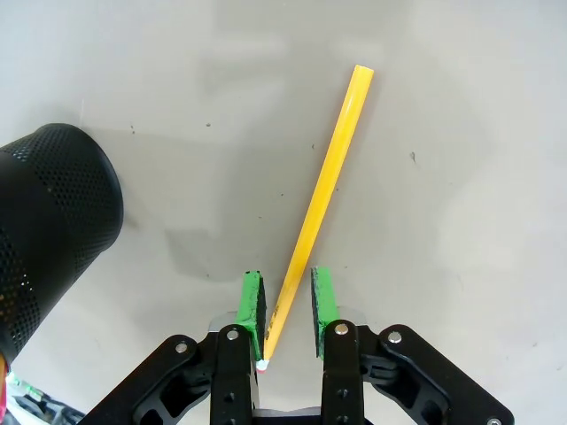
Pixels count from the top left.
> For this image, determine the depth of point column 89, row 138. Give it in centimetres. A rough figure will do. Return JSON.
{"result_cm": 13}
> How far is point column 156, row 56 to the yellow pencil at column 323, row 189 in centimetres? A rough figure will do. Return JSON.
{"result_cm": 9}
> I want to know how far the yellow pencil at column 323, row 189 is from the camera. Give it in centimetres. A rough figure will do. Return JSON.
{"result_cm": 13}
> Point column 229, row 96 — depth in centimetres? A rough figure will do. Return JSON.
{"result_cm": 12}
